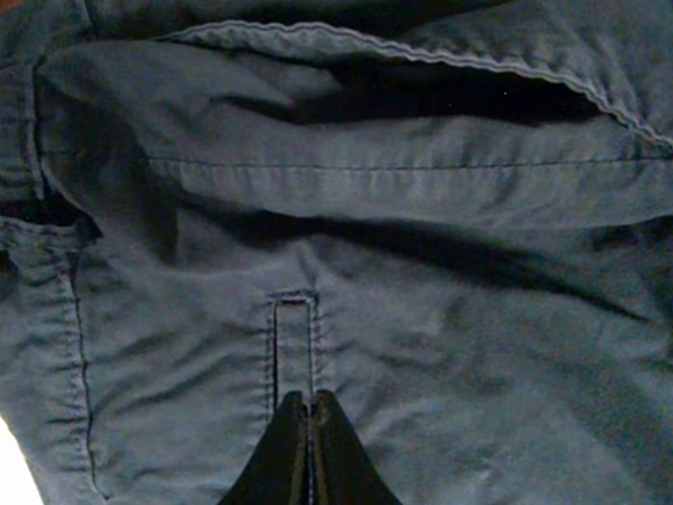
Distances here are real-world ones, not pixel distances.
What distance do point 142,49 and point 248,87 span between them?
0.039 m

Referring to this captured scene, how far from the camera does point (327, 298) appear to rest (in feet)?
0.562

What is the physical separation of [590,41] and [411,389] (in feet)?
0.470

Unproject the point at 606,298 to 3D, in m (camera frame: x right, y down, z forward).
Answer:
(0.106, 0.018, 0.183)

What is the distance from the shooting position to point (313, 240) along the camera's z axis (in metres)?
0.171

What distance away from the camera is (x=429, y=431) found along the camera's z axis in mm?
179

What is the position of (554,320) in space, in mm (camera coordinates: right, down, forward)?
(84, 26, 180)

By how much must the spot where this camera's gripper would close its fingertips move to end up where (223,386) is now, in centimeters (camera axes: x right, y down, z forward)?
(-3.7, 1.7, 7.5)

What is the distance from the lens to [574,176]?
0.168 metres

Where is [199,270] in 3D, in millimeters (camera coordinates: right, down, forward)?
(-50, 6, 164)

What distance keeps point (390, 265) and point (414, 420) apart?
61mm

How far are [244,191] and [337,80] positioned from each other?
5.3 cm

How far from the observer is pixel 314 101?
168mm

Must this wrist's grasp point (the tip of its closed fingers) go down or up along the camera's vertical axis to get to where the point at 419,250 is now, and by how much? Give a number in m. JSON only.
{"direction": "up", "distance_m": 0.035}

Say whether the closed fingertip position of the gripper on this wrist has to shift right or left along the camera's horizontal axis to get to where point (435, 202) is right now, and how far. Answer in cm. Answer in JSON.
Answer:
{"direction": "right", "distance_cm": 4.1}

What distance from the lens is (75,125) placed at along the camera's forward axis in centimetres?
16.0

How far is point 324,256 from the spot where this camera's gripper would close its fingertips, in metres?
0.081

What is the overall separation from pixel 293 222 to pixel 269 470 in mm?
118

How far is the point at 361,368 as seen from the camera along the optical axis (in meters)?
0.177

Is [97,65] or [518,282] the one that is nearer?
[97,65]

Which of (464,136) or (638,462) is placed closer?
(464,136)

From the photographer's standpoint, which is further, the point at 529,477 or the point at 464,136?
the point at 529,477

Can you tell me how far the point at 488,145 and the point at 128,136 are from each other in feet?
0.427

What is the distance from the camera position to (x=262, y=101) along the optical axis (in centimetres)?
16.6

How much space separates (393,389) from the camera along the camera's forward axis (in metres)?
0.178
